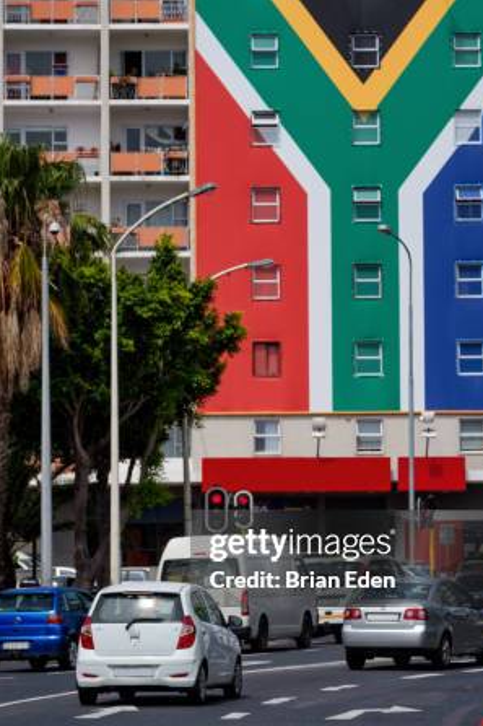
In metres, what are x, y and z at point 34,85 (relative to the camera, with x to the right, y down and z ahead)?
(-7.92, -10.63, 80.01)

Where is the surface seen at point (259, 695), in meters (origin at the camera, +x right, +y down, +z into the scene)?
(0.24, 4.54, 28.31)

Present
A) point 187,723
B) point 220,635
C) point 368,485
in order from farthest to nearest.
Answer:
point 368,485
point 220,635
point 187,723

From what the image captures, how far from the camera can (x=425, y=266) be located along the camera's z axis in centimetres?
7761

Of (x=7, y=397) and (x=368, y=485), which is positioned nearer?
(x=7, y=397)

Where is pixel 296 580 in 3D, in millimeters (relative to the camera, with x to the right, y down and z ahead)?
(1160, 4556, 43586)

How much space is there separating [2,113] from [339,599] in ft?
123

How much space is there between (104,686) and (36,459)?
32.1 m

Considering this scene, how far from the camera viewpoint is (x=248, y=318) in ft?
255

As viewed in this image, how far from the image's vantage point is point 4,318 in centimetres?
4652

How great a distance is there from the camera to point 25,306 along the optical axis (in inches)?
1845

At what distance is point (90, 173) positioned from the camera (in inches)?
3140

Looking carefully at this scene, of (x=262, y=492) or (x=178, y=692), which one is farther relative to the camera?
(x=262, y=492)

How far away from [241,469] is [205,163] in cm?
1215

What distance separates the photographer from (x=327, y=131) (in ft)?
257

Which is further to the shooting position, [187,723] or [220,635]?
[220,635]

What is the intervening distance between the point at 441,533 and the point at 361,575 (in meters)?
10.4

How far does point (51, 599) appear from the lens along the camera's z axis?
118 feet

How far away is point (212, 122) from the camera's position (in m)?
78.5

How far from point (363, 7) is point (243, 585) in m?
42.6

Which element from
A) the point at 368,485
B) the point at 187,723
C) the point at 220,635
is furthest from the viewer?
the point at 368,485

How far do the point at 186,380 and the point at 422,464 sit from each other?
22.8m

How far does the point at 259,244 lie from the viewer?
78068 mm
